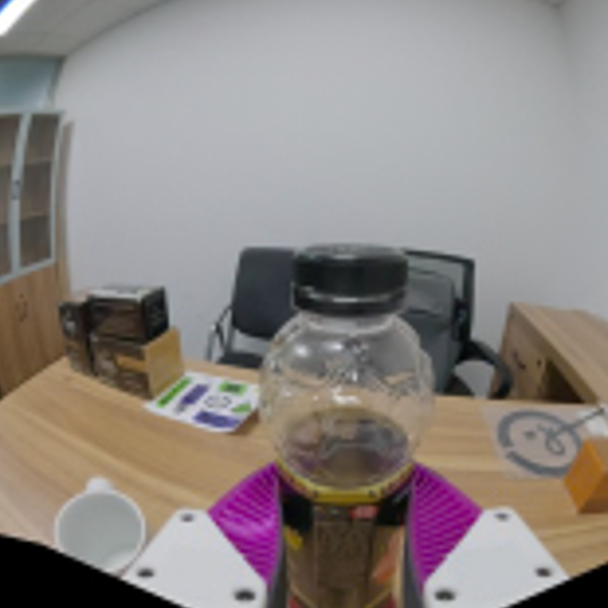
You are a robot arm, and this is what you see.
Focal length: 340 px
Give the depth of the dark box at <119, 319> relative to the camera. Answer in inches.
~19.1 inches
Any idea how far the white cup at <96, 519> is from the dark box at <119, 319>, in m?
~0.335 meters
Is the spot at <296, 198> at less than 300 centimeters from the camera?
Yes
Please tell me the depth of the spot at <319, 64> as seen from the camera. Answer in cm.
~137.5 centimeters
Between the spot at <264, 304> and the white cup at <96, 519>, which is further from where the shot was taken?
The spot at <264, 304>
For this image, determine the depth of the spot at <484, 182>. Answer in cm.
~132.8 centimeters
